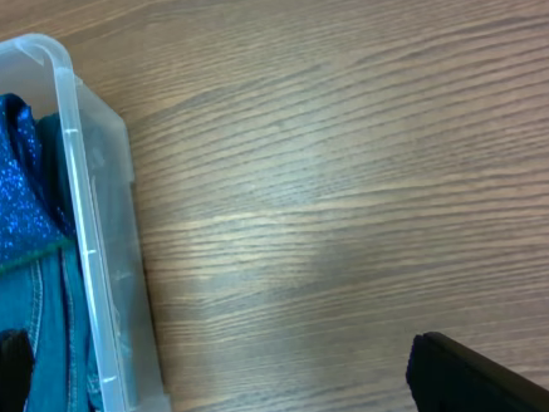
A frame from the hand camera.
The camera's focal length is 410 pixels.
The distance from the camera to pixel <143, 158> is 38.7 cm.
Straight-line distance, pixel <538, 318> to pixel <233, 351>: 25.4 cm.
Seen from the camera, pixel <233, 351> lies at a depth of 37.4 cm.
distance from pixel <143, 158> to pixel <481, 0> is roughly 33.2 cm
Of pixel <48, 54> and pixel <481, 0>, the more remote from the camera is pixel <481, 0>.
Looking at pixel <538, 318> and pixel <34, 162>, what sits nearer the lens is pixel <34, 162>.
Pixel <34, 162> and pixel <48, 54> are 7.7 cm apart.
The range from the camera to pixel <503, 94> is 36.9 cm.
